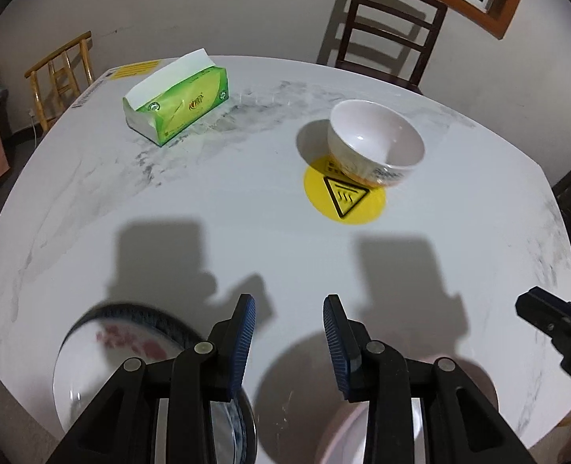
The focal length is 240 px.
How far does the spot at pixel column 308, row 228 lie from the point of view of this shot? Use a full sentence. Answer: The depth of the spot at pixel column 308, row 228 is 0.242 m.
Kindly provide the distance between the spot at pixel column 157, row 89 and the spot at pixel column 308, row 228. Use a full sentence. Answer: From the spot at pixel column 157, row 89 to the spot at pixel column 308, row 228 it is 0.256 m.
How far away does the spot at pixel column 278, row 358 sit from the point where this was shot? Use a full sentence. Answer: From where the picture was taken, the spot at pixel column 278, row 358 is about 0.185 m away.
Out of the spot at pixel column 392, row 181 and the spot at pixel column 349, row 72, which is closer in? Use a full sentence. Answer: Between the spot at pixel column 392, row 181 and the spot at pixel column 349, row 72, the one more in the foreground is the spot at pixel column 392, row 181.
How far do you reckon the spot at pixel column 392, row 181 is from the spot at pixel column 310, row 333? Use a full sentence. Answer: Going straight from the spot at pixel column 392, row 181 to the spot at pixel column 310, row 333 covers 0.170 m.
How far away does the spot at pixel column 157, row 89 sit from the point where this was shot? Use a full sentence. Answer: Judging by eye, the spot at pixel column 157, row 89 is 0.239 m from the camera.
